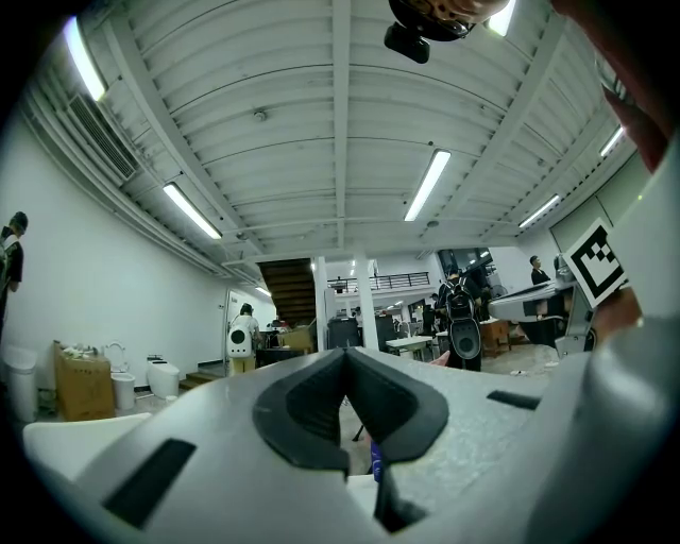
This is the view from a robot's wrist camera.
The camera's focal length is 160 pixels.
[request] Estimate the distance from the camera to pixel (275, 189). (Unit: feet)
[reply] 6.6 feet
[request] Pixel (240, 236) closer than 3 feet to the lens?
[reply] Nope
[request] Need depth of pixel (343, 198) from the camera. (Unit: feet)
[reply] 6.8 feet
[request] Looking at this photo, would you say pixel (252, 131) is nearer to the camera than pixel (224, 357)?
[reply] Yep
[request] Distance of pixel (343, 198) relative to pixel (262, 244)? (Unit: feet)
[reply] 7.0 feet
[request] camera to pixel (420, 215) distance pls
(Unit: feet)
[reply] 9.1 feet
[request] Say the depth of pixel (262, 244). (Unit: feet)
[reply] 10.7 feet
